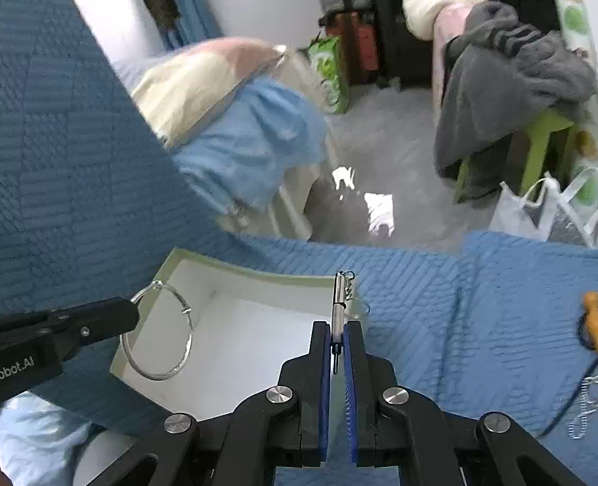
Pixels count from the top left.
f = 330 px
- Point <421, 313> is how far from the camera? A rough figure will do. Write numbers in words.
- Three hundred fifty-five millimetres
- I'd like the distance from the camera to point <166, 21>. A rough figure will do. Write numbers in words.
- One thousand two hundred eighty-four millimetres
- Which is farther from the spot the photo was taken from, point <224, 329> or point <282, 396>?
- Point <224, 329>
- Give the depth of point <103, 153> relative to the camera. A rough figure will do. Write numbers in words.
- Three hundred eleven millimetres
- Depth check: which is nearer the camera, point <261, 225> or point <410, 365>?
- Point <410, 365>
- Tell me the distance between point <261, 225> and point <282, 396>. A rough figure will do. Write numbers in words.
- Six hundred thirteen millimetres
